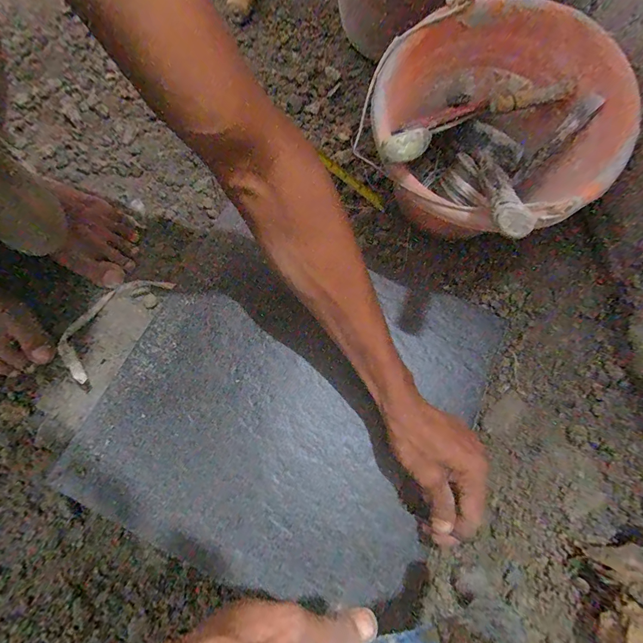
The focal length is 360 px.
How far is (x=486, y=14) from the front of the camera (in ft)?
1.196

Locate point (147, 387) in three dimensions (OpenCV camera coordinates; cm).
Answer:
(-19.9, 7.6, 41.0)

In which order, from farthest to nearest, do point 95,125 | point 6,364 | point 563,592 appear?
point 95,125 > point 6,364 > point 563,592

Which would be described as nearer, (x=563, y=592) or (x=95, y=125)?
(x=563, y=592)

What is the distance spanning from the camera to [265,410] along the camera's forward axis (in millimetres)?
407

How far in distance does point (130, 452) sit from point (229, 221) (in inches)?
12.79

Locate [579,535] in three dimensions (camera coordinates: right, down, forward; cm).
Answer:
(26.8, 22.1, 37.1)

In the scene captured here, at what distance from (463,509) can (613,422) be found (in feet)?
0.728

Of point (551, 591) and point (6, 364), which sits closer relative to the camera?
point (551, 591)

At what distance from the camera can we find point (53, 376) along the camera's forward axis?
0.416 metres

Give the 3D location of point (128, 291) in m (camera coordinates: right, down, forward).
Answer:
(-0.247, -0.038, 0.457)

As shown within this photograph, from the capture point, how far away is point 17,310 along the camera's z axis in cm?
41.4

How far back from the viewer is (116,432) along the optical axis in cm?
39.7

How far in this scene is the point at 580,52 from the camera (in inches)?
14.28

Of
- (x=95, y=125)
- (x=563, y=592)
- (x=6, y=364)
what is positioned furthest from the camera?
(x=95, y=125)

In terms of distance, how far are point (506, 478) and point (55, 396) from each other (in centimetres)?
52.2

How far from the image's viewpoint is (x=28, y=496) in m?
0.382

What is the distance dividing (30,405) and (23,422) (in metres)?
0.019

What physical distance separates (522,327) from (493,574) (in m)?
0.279

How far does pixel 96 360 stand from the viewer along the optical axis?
0.425 meters

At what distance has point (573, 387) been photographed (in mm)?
426

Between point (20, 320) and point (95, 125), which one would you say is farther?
point (95, 125)

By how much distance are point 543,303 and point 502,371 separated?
0.337 feet
